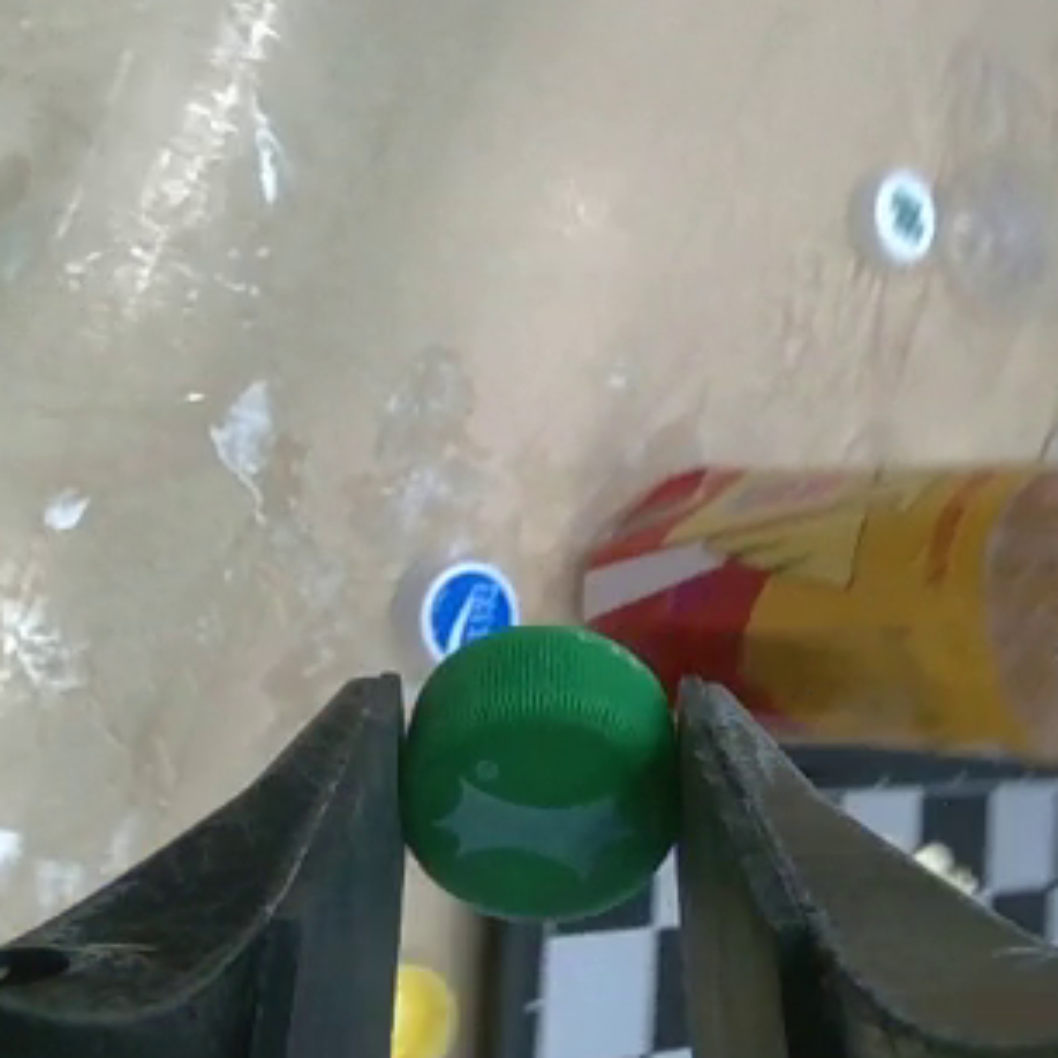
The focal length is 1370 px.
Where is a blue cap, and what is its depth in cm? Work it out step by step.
Location: (471, 599)
Edges: (420, 623), (508, 581)
Span in the image = sqrt((508 - 420)^2 + (623 - 581)^2) = 98 px
Real span ≈ 2.6 cm
Depth = focal length * real span / span in the image = 1370 * 2.6 / 98 = 36.3 cm
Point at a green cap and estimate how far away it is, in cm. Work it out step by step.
Location: (541, 738)
Edges: (539, 627), (539, 917)
Span in the image = 917 - 627 = 290 px
Real span ≈ 3.0 cm
Depth = focal length * real span / span in the image = 1370 * 3.0 / 290 = 14.2 cm
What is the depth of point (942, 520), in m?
0.29
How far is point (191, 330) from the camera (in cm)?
32.8
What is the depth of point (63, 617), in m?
0.31
